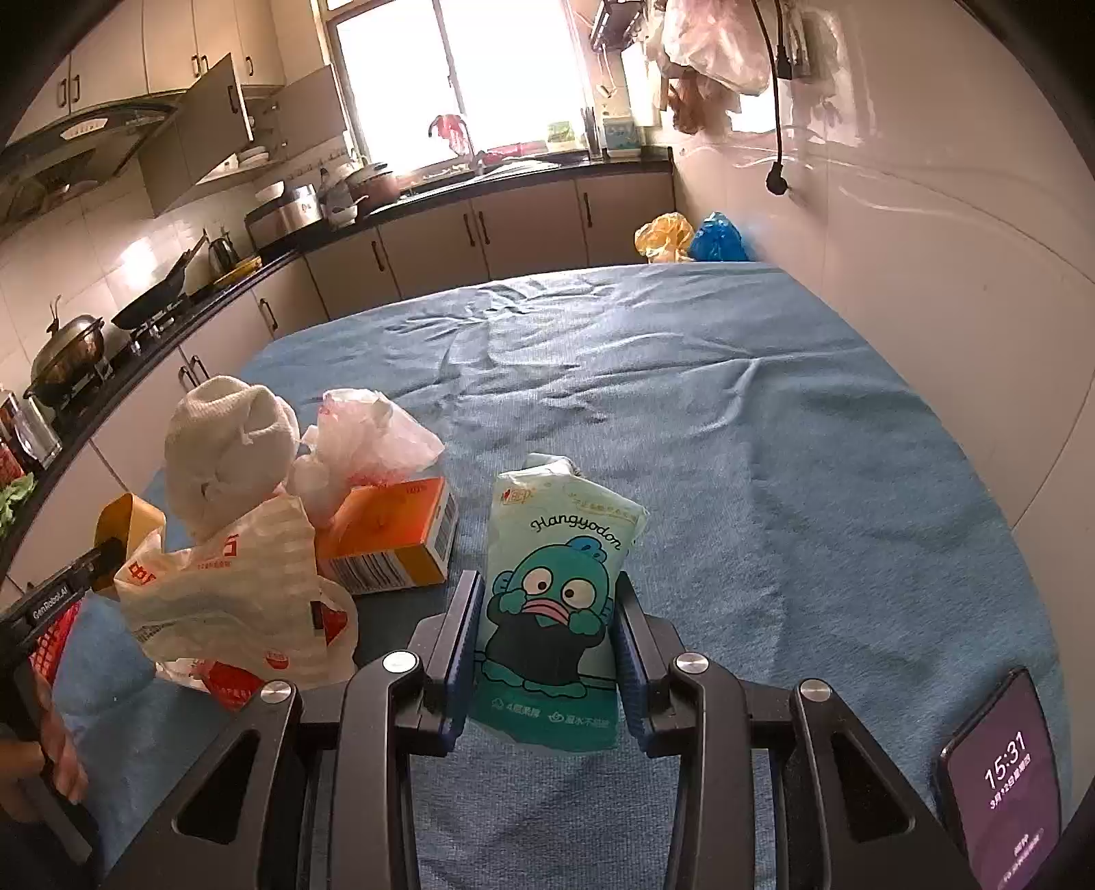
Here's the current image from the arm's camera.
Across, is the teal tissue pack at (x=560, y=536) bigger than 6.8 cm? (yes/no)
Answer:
No
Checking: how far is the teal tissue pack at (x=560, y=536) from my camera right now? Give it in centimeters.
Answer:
Estimated at 10.6 cm.
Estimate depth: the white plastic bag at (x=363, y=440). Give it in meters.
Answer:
The depth is 0.170 m.
